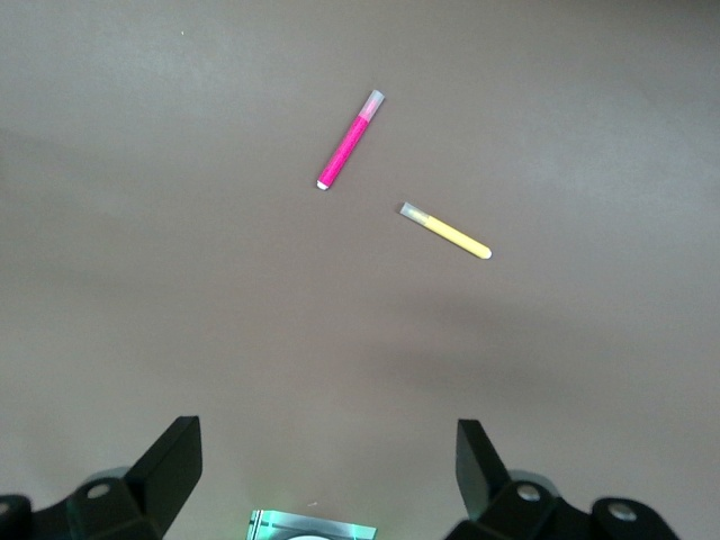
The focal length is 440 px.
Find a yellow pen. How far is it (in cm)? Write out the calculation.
Location: (408, 210)
Edges: (402, 207), (490, 256)
Span in pixels = sqrt((490 - 402)**2 + (256 - 207)**2) = 101 px
True span ~ 13.4 cm
Depth = focal length * true span / span in pixels = 440 * 13.4 / 101 = 58.4 cm
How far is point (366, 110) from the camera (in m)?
0.52
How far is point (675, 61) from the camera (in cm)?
53.3
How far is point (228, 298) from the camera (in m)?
0.57
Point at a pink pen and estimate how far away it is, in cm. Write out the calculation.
Location: (376, 98)
Edges: (320, 188), (380, 92)
Span in pixels = sqrt((380 - 320)**2 + (188 - 92)**2) = 113 px
True span ~ 13.5 cm
Depth = focal length * true span / span in pixels = 440 * 13.5 / 113 = 52.6 cm
